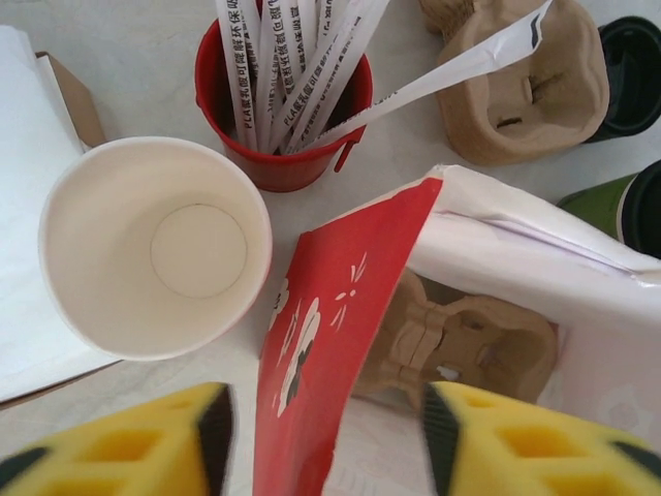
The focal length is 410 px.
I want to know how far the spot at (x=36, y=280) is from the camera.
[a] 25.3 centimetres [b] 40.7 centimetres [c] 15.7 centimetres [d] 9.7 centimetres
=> a
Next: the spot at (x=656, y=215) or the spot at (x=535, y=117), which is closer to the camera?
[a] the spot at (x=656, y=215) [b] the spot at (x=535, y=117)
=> a
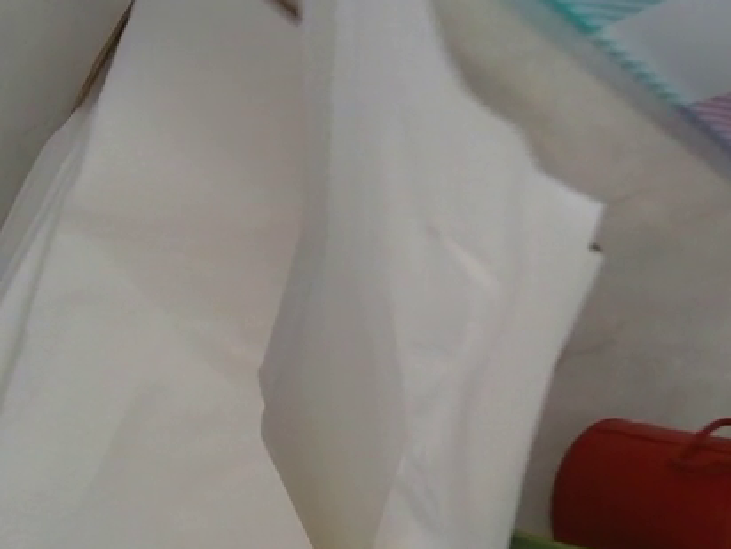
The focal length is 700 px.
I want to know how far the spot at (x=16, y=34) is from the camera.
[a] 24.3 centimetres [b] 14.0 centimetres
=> a
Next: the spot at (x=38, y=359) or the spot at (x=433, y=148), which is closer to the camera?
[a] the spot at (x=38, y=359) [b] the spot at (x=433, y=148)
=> a
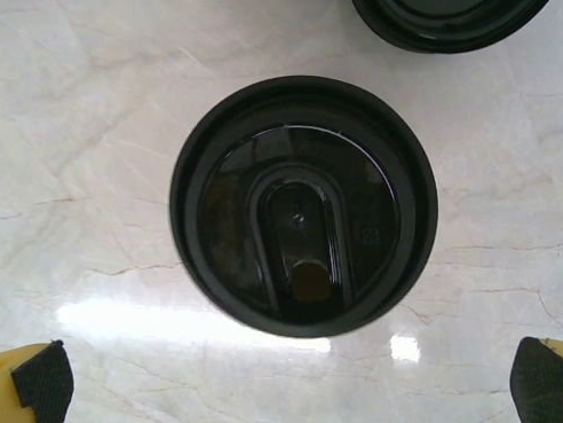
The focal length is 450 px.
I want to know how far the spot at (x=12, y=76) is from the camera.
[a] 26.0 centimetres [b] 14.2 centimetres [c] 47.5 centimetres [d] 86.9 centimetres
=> a
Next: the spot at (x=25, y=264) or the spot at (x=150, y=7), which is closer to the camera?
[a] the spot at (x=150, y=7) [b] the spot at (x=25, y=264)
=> a
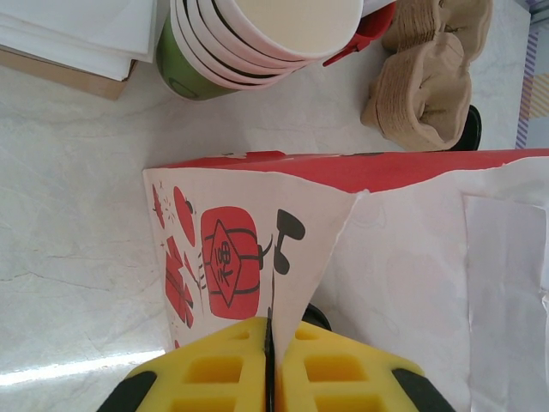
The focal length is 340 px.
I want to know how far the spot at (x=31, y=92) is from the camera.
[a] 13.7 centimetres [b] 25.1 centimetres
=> b
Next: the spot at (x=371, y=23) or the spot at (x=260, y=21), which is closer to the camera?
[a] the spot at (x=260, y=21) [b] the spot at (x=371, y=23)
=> a
